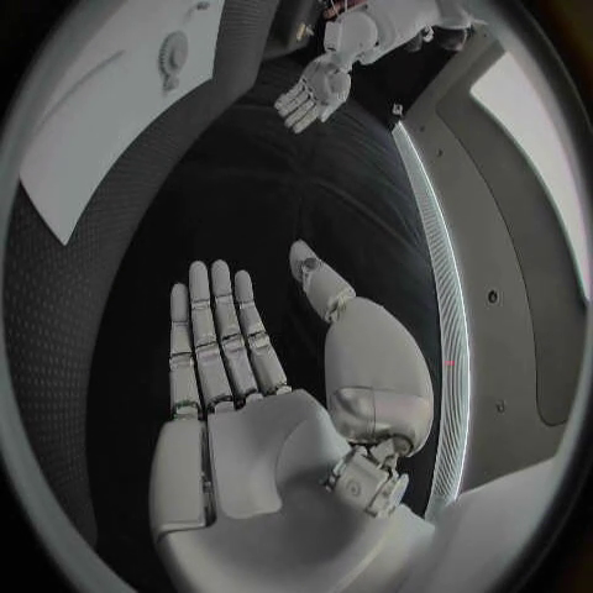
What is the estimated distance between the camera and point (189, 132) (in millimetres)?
242
